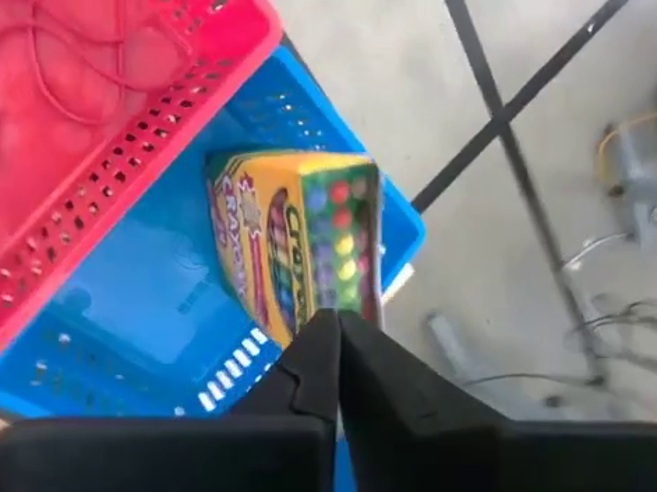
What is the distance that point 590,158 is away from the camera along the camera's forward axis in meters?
2.00

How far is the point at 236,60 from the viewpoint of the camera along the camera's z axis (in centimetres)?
14.7

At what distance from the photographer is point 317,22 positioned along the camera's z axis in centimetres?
119.4

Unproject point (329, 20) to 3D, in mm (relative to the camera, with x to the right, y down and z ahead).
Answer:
(2, -606, 1211)

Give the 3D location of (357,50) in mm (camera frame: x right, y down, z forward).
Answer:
(80, -550, 1278)

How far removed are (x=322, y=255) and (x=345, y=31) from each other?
4.155ft

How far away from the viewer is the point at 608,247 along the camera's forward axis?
7.386 ft

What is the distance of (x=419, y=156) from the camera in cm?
148.6

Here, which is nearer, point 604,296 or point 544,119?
point 544,119

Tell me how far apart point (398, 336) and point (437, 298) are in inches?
8.19

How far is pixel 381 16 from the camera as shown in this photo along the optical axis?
4.243 ft

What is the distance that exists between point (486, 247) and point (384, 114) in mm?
716

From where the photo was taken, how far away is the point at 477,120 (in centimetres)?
158.8

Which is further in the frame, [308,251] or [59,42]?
[59,42]

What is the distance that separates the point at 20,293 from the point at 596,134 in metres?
2.27

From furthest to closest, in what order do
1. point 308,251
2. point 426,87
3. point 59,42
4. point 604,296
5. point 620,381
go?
point 620,381, point 604,296, point 426,87, point 59,42, point 308,251

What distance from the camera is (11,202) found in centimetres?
16.9

